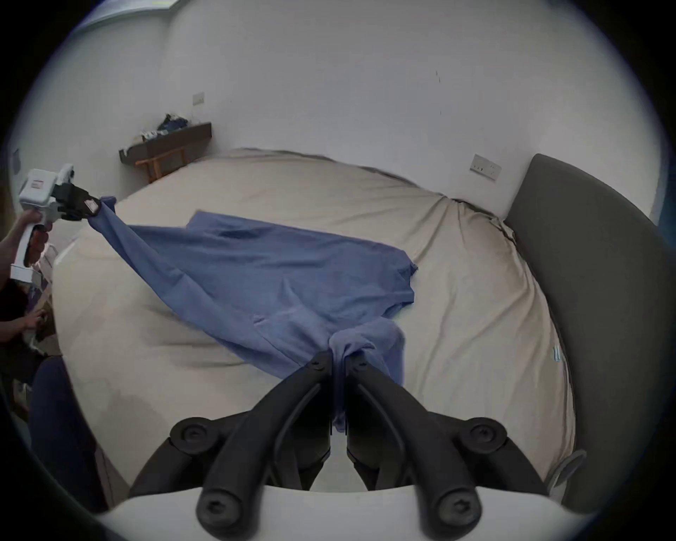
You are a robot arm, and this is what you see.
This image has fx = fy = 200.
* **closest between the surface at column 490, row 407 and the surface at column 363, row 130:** surface at column 490, row 407
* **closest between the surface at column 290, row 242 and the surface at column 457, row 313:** surface at column 457, row 313
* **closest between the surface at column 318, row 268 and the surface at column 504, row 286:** surface at column 318, row 268
